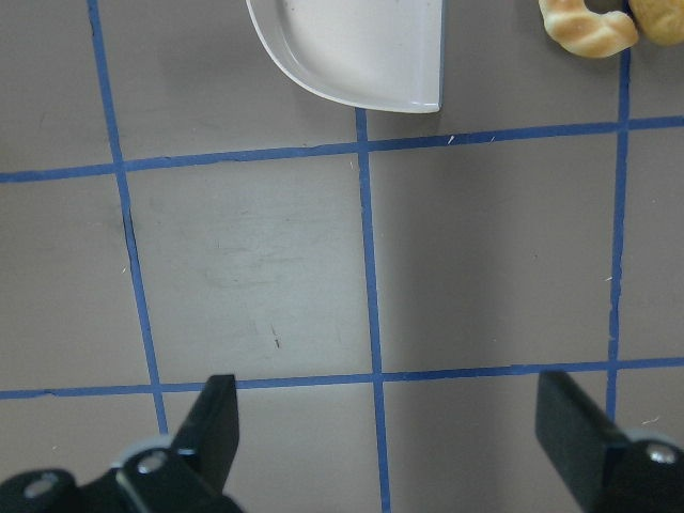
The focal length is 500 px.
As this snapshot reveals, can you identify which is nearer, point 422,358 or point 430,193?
point 430,193

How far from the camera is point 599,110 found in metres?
0.457

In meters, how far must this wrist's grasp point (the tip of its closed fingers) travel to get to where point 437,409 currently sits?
0.399

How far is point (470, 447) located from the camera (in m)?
0.537

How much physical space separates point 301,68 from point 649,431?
0.509 meters

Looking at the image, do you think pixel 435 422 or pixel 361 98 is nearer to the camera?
pixel 361 98

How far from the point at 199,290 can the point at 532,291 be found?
1.105 ft

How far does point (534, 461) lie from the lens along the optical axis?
53.6cm

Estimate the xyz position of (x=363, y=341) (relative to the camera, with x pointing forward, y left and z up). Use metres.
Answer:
(0.517, -0.014, -0.089)

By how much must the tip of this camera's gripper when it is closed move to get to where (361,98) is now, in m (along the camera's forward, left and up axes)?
(0.292, 0.001, 0.180)

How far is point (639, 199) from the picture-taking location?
0.472 m

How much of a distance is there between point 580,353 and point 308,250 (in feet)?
0.969

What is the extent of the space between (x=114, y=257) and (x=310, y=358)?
0.226 metres

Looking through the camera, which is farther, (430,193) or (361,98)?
(430,193)

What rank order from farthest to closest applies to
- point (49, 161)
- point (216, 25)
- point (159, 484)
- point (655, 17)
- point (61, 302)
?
point (61, 302)
point (49, 161)
point (216, 25)
point (655, 17)
point (159, 484)

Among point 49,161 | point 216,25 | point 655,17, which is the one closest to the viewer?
point 655,17

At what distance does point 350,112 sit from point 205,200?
16.5 centimetres

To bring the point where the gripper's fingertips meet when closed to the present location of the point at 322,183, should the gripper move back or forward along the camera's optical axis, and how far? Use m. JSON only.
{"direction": "forward", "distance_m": 0.325}

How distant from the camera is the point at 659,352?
1.649 ft

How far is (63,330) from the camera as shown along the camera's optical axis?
1.747 ft

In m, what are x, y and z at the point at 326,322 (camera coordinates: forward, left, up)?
(0.515, 0.025, -0.069)

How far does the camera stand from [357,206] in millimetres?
487

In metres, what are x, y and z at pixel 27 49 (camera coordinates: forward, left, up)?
(0.471, 0.307, 0.195)

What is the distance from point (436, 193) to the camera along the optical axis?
1.577 ft

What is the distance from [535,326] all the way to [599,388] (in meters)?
0.096

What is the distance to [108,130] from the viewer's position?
1.586 ft

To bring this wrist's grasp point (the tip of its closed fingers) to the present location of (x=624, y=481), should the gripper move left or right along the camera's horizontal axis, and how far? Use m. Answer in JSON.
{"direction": "right", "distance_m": 0.035}
